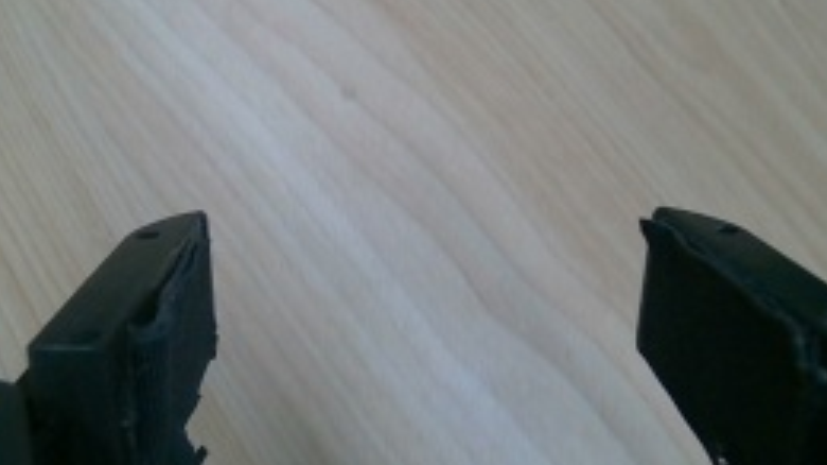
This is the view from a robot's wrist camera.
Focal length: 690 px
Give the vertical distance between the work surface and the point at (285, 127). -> 0.000 meters
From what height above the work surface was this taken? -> 0.160 meters
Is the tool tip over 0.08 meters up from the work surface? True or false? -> false
